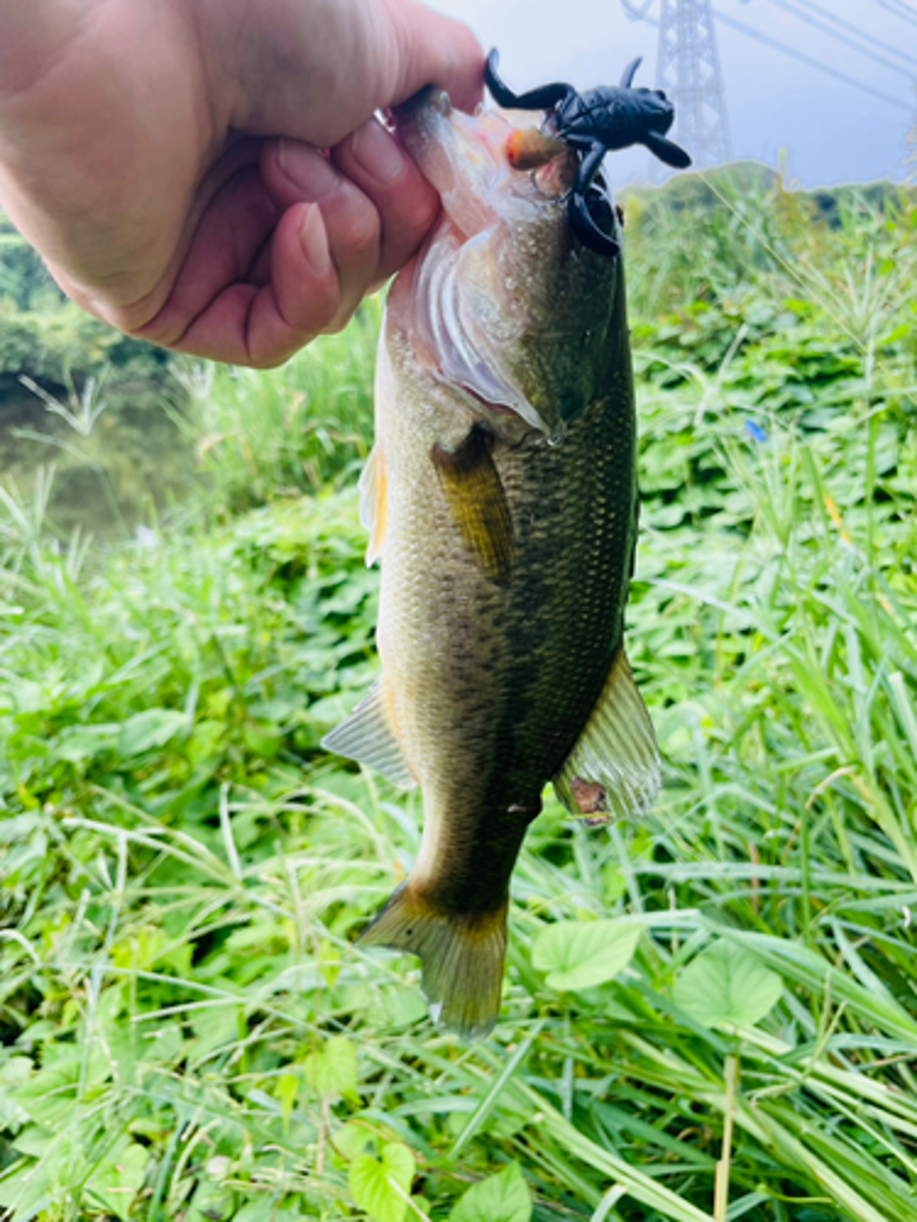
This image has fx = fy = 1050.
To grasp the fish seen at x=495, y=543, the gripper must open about 3 inches.
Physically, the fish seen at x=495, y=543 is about 10 inches in length.
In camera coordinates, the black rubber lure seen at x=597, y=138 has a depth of 10 inches.
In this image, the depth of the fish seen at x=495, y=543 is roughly 11 inches.
